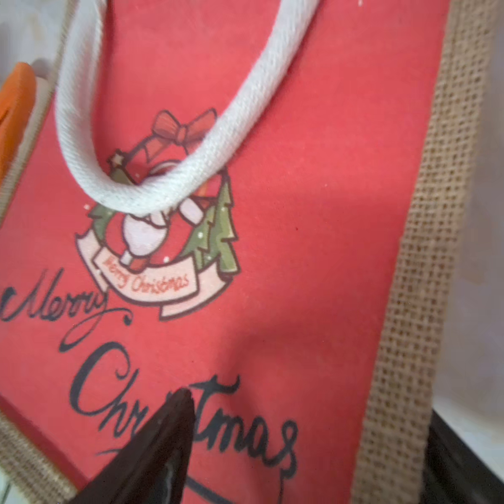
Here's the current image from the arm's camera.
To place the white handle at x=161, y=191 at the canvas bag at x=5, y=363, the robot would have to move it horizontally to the left in the image.
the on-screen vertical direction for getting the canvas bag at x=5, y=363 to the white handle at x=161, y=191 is up
